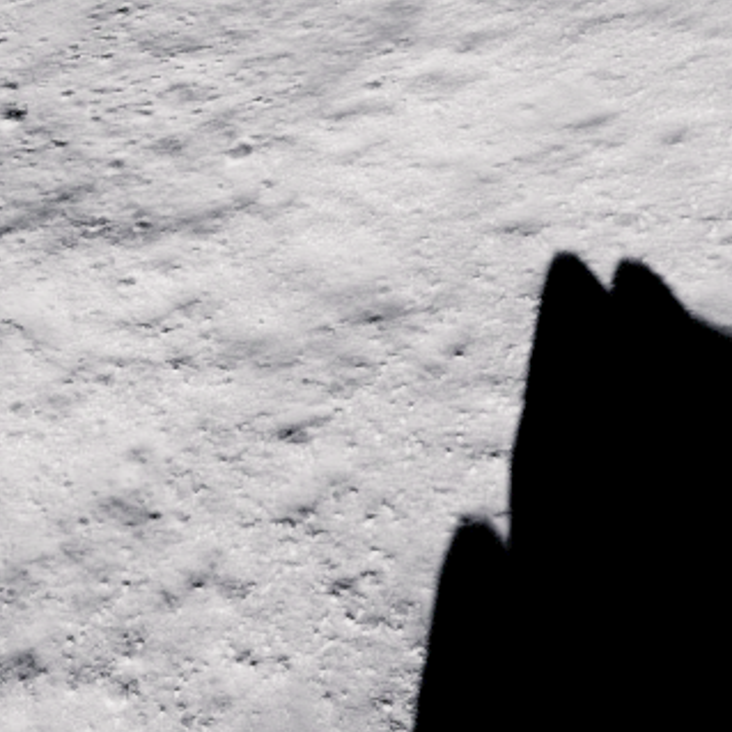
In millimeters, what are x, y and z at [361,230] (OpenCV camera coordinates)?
(-95, -2115, 11082)

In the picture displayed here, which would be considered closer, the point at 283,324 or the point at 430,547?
the point at 430,547

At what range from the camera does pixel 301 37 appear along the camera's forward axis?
13.9 metres

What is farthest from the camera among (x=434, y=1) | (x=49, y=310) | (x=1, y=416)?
(x=434, y=1)

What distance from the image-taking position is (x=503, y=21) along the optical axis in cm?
1217

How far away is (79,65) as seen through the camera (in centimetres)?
1572

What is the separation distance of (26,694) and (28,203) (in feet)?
29.0

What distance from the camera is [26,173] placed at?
46.5 ft

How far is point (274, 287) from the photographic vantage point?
11069 mm

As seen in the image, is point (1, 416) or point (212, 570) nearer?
point (212, 570)

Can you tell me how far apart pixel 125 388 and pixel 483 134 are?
6.71 metres

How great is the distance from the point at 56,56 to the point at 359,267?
10886 millimetres

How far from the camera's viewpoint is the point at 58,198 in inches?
532

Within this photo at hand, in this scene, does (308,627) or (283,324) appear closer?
(308,627)

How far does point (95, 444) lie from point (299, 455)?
3148 mm

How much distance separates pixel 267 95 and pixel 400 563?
902 cm

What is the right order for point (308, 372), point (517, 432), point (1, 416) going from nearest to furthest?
point (517, 432) < point (308, 372) < point (1, 416)

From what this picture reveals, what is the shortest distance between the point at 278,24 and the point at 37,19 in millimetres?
7717

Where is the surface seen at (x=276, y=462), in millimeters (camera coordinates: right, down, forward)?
(-1164, 1151, 9519)

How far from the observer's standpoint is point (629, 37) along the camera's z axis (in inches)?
435

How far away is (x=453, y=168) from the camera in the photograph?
11103 mm

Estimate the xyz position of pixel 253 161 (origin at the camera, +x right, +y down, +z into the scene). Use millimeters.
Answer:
(-2018, -3652, 12528)

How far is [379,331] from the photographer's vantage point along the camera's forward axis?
10083 mm
